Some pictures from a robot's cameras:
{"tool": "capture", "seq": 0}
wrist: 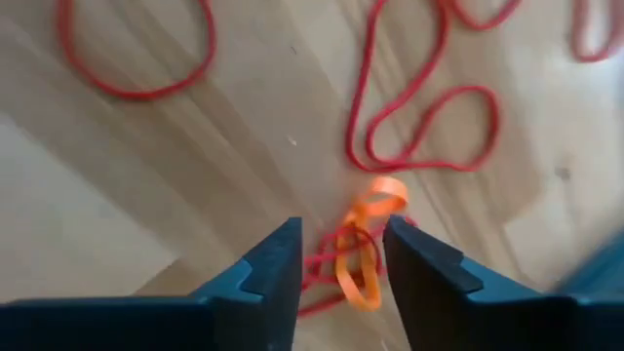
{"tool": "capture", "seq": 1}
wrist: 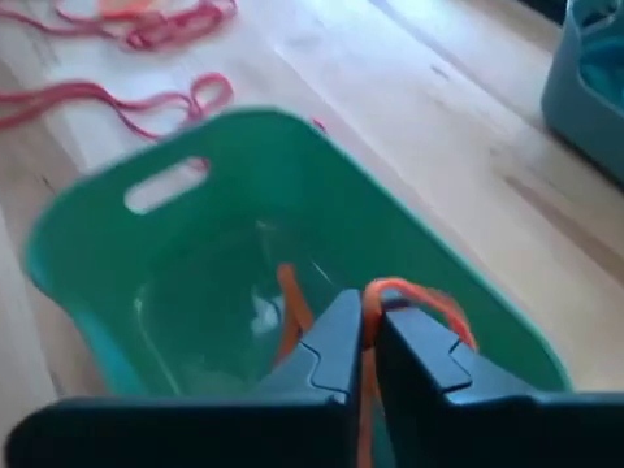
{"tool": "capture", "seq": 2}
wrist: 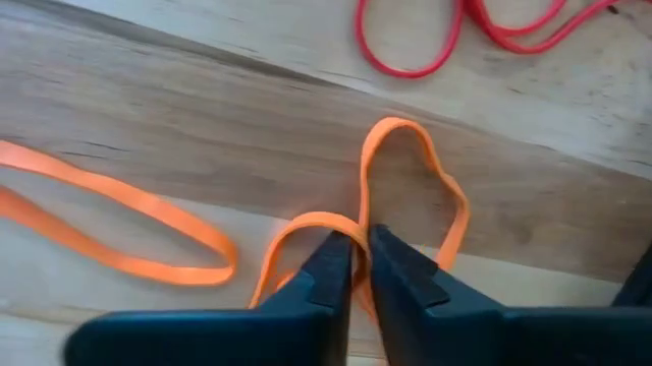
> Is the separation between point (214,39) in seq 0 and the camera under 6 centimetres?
No
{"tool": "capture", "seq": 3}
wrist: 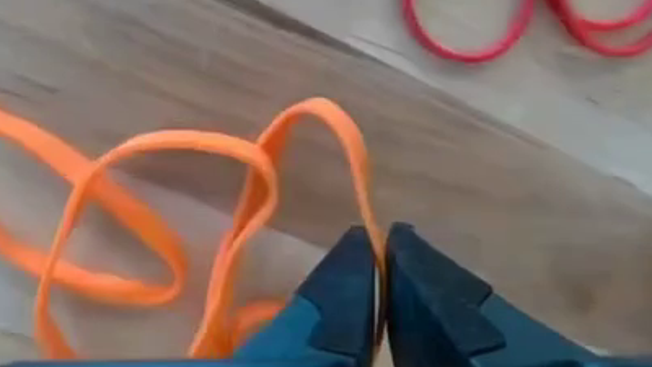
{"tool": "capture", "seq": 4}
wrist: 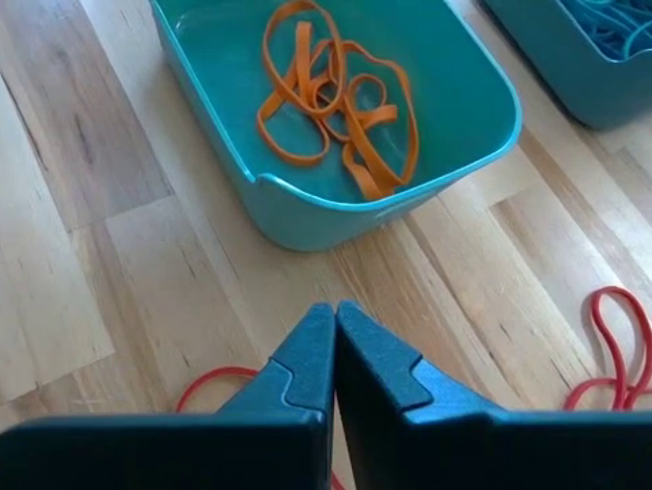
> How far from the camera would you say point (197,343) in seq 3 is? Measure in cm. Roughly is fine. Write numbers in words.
Twelve centimetres
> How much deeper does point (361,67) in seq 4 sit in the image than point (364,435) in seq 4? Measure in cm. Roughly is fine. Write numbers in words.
Fourteen centimetres
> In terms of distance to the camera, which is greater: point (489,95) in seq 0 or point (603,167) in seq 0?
Point (603,167) in seq 0
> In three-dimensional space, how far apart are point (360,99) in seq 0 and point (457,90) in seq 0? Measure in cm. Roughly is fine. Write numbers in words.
Five centimetres
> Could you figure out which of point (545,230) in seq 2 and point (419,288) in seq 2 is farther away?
Point (545,230) in seq 2
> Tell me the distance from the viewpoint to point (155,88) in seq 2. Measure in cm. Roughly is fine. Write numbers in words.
Eight centimetres
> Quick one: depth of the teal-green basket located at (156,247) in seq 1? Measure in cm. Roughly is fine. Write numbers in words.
Eighteen centimetres
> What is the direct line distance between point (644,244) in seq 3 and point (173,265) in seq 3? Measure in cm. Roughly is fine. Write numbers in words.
Twelve centimetres
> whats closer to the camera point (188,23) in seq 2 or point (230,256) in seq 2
Point (188,23) in seq 2
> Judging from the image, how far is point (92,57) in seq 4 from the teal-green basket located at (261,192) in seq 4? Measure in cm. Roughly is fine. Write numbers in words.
Twelve centimetres
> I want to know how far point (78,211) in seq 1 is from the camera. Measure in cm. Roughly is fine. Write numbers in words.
Fifteen centimetres
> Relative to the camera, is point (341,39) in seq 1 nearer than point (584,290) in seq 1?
No
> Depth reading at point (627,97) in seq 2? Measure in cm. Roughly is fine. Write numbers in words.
Eleven centimetres
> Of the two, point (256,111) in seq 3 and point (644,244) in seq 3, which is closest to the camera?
Point (256,111) in seq 3
